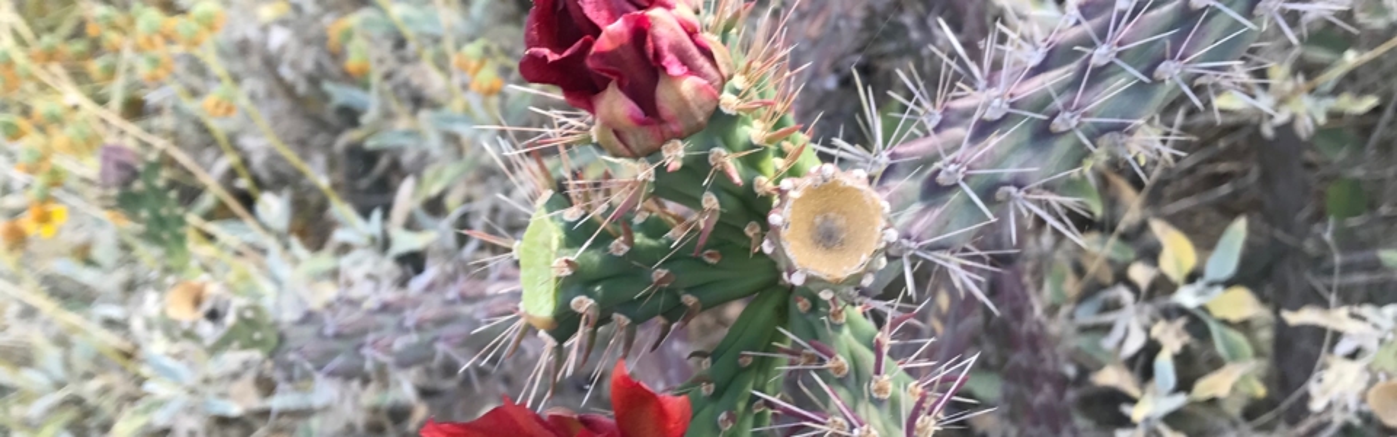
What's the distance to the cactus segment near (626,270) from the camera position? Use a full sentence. From where the picture was taken, the cactus segment near (626,270) is about 16.3 centimetres away.
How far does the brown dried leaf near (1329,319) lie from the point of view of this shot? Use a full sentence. From where the picture was taken, the brown dried leaf near (1329,319) is about 25.9 centimetres away.
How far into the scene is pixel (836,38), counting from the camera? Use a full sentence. From where the picture was taken, pixel (836,38) is about 29.1 centimetres away.
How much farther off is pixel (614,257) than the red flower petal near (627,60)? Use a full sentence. Pixel (614,257) sits deeper in the scene than the red flower petal near (627,60), by 2.1 centimetres.
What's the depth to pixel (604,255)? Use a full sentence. From where the picture was taken, pixel (604,255) is about 16.1 centimetres away.
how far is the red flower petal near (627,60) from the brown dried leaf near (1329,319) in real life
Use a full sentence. The estimated distance from the red flower petal near (627,60) to the brown dried leaf near (1329,319) is 21.6 centimetres.
